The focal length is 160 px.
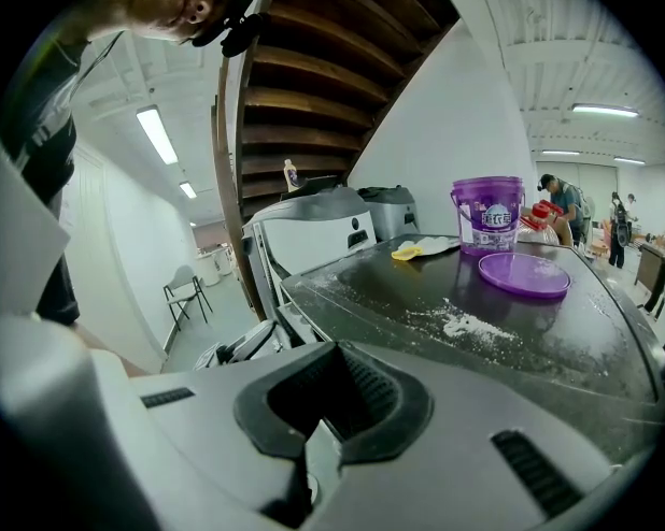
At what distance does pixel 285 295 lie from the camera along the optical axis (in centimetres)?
31.3

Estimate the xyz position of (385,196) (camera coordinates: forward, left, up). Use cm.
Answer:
(104.2, -36.5, 47.8)

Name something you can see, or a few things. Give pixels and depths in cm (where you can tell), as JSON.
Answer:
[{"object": "purple lid", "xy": [524, 274]}, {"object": "purple tub", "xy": [486, 214], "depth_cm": 23.8}]

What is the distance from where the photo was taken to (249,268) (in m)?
1.535

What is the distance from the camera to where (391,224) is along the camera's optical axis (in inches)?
42.04

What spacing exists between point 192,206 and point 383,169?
393.7 cm

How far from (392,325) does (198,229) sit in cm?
437.7

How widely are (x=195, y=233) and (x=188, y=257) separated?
55.6 cm

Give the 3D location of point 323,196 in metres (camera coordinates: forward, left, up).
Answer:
(0.596, 0.036, 0.265)

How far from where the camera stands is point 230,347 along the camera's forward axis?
0.241 m

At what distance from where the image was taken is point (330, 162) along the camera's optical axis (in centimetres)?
157.6

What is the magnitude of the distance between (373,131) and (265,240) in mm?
1505

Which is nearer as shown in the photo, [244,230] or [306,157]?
[244,230]

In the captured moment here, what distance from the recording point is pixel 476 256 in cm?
28.3

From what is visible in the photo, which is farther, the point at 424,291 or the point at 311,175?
the point at 311,175

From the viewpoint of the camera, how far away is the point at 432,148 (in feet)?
3.303

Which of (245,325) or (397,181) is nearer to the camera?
(397,181)

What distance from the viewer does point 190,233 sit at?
304.9cm
